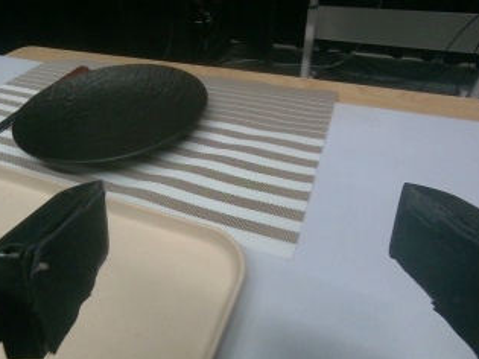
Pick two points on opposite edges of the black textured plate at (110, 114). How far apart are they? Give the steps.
Real span ≈ 20.4 cm
Edges: (12, 133), (206, 94)
Span in pixels = √((206 - 12)² + (133 - 94)²) = 198 px
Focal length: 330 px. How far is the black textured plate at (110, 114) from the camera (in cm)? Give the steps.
Depth = focal length · real span / span in pixels = 330 · 20.4 / 198 = 34.0 cm
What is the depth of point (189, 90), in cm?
38.6
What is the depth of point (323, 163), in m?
0.304
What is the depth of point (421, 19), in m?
1.364
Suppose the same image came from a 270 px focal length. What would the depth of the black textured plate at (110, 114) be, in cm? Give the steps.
Depth = focal length · real span / span in pixels = 270 · 20.4 / 198 = 27.8 cm
